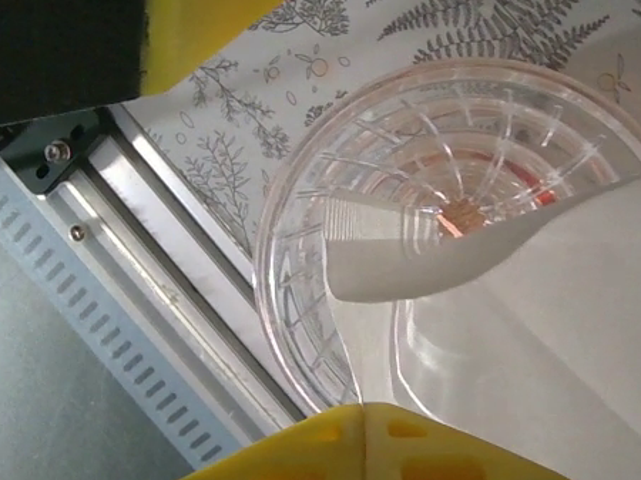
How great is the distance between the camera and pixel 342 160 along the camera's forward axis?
297 mm

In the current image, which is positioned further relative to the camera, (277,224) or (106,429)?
(106,429)

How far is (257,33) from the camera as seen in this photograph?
29.8 centimetres

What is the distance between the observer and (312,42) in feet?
0.96

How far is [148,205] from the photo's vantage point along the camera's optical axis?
0.34 meters

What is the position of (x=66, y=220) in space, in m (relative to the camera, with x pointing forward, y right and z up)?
(0.356, -0.158, 0.013)

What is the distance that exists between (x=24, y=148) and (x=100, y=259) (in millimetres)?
80

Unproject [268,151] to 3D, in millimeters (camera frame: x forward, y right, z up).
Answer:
(311, -29, 49)

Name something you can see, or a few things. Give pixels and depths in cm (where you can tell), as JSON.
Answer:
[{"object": "coffee filter", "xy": [637, 306]}, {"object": "dripper", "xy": [438, 150], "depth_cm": 28.5}]

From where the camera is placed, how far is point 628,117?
0.26m

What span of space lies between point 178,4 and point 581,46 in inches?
9.37

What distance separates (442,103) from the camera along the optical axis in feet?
0.91

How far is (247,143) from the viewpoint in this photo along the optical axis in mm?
314

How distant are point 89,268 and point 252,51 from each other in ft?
0.56

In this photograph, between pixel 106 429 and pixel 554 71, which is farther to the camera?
pixel 106 429

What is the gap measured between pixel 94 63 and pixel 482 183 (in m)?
0.23

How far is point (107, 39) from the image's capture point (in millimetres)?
81

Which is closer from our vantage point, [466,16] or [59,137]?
[466,16]
